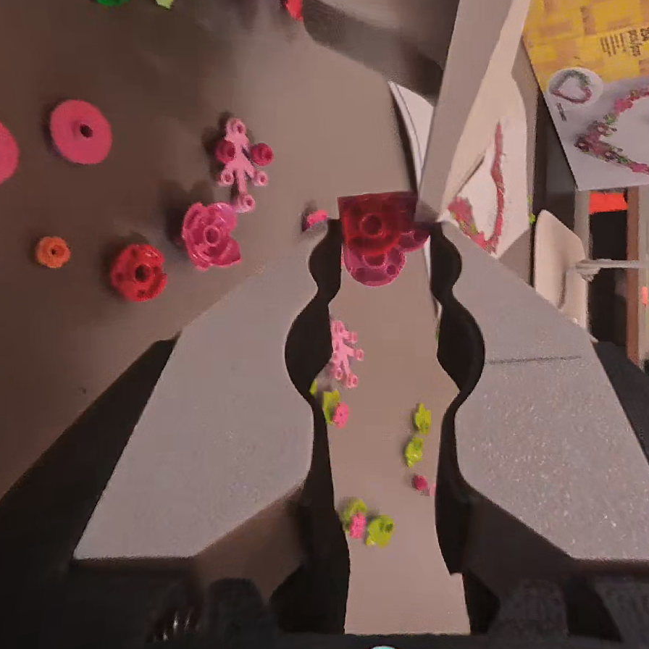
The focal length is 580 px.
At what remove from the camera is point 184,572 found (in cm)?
6.8

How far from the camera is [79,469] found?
80 millimetres

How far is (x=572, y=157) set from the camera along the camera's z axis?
20.36 inches

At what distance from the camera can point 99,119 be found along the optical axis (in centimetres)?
15.6

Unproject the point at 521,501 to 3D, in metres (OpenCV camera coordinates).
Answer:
(0.024, 0.021, 0.069)

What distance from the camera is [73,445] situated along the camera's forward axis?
0.274 ft

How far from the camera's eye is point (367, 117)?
0.26 m

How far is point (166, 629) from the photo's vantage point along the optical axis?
0.212 feet

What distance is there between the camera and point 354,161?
250mm

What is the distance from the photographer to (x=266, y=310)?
0.10m

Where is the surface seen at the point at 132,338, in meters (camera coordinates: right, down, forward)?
(-0.051, 0.003, 0.169)

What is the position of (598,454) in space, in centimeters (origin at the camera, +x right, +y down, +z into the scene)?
(3.6, 1.7, 7.3)
